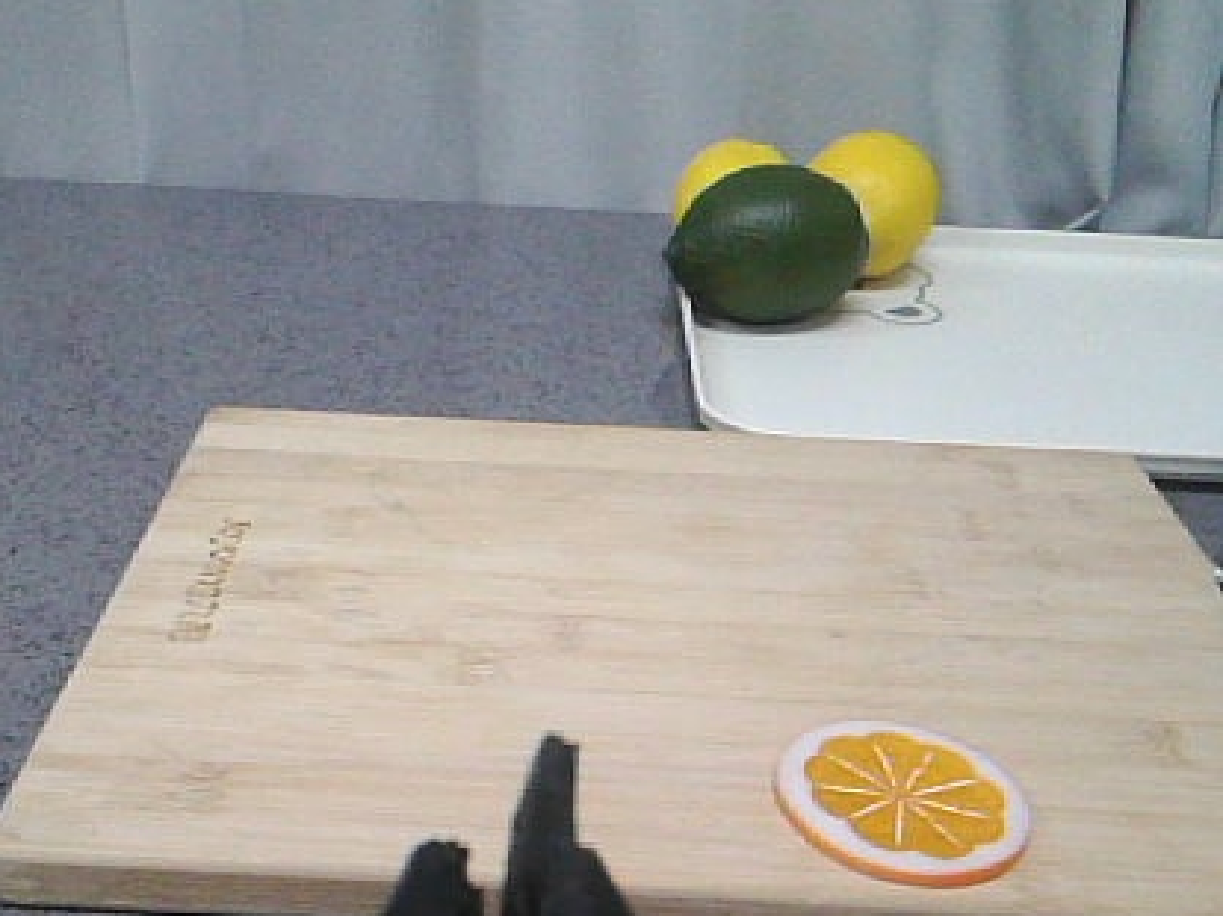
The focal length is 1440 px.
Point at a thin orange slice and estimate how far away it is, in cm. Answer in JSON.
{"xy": [902, 802], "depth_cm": 33.9}
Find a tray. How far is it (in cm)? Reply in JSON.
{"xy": [1177, 353], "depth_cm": 64.5}
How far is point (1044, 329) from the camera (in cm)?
66.4
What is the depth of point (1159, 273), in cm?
73.4
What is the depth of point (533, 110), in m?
0.781
